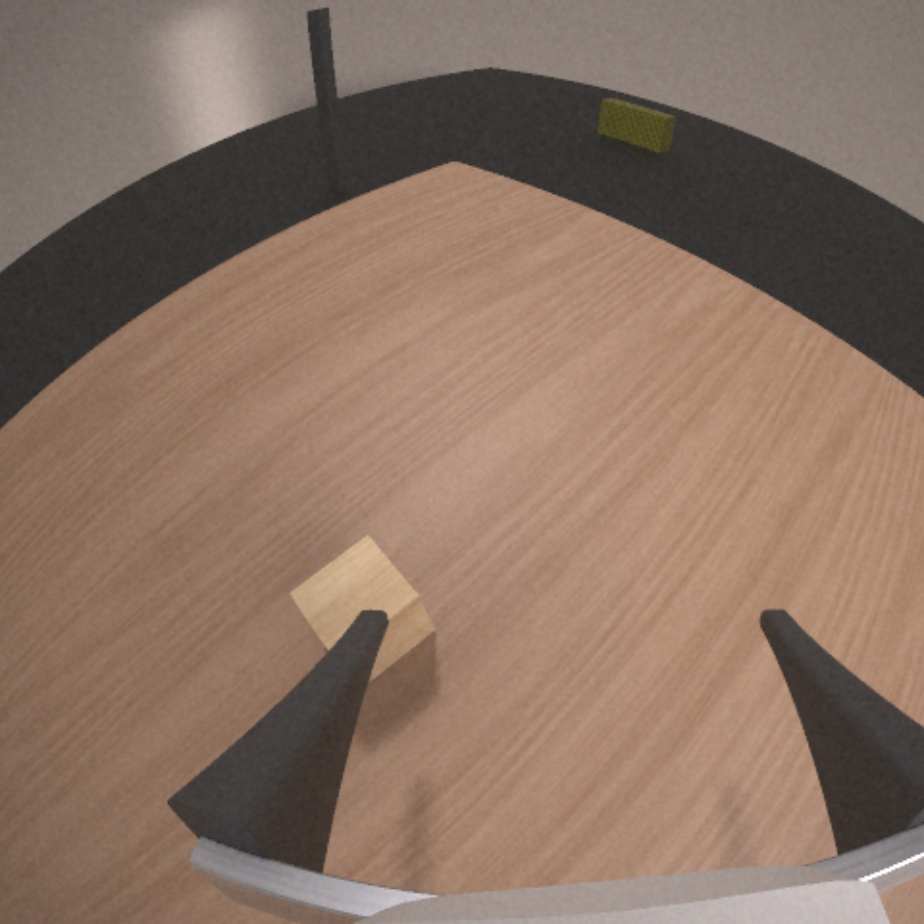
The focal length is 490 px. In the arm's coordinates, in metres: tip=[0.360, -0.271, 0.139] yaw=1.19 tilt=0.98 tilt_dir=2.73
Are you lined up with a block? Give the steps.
Block: pixel (364, 590)
Going straight down, the gripper lands at: (555, 673)
Gap right in the image ≈ -0.063 m
Gap up in the image ≈ 0.014 m
Image right, in the arm's axes = (cos(yaw), sin(yaw)) = (cos(1.19), sin(1.19)) = (0.372, 0.928)
Image up, in the arm's axes = (-sin(yaw), cos(yaw)) = (-0.928, 0.372)
Move = gap right × image right + gap up × image up = -0.063 × (0.372, 0.928) + 0.014 × (-0.928, 0.372) = (-0.036, -0.053) m
New position = tip + move = (0.360, -0.271) + (-0.036, -0.053) = (0.324, -0.324) m
Length of the move = √((-0.036)² + (-0.053)²) = 0.064 m
Lined up (within 0.02 m)? 0.064 ≥ 0.02, so no
